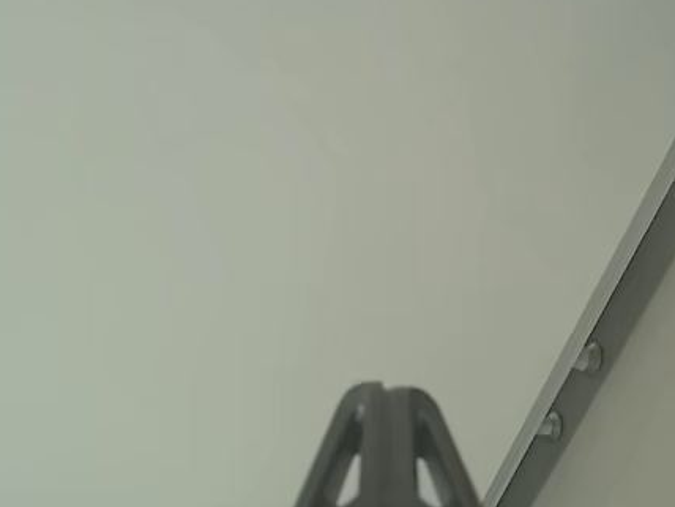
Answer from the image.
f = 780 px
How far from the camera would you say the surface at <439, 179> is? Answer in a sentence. The distance from the camera to the surface at <439, 179> is 27.6 in.
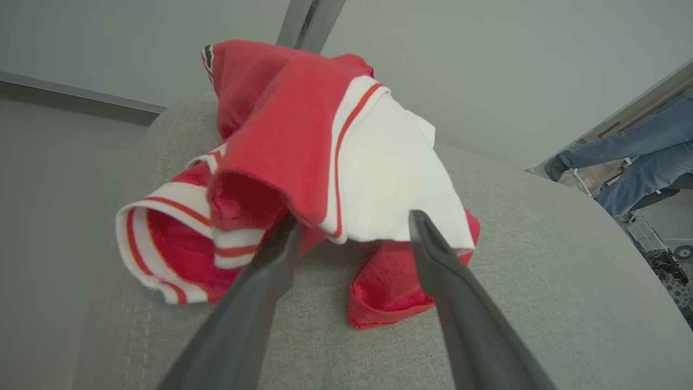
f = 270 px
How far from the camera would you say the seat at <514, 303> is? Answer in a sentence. The distance from the camera to the seat at <514, 303> is 8.9 in.
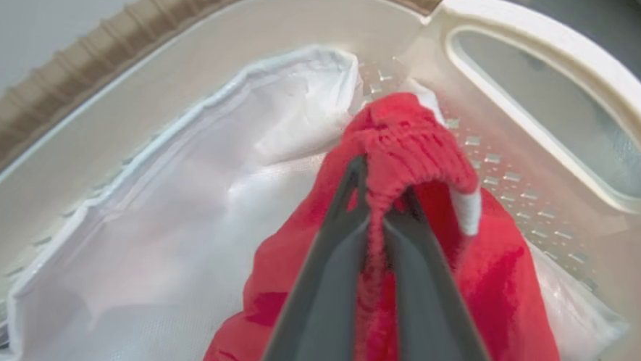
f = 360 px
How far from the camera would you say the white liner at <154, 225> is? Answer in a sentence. The distance from the camera to the white liner at <154, 225> is 6.6 in.
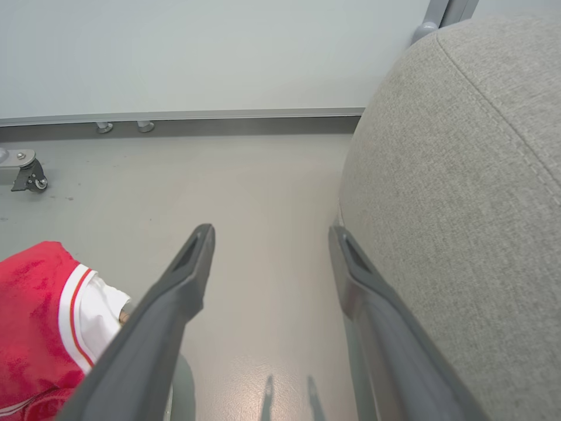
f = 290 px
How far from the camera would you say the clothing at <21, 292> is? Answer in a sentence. The distance from the camera to the clothing at <21, 292> is 9.1 in.
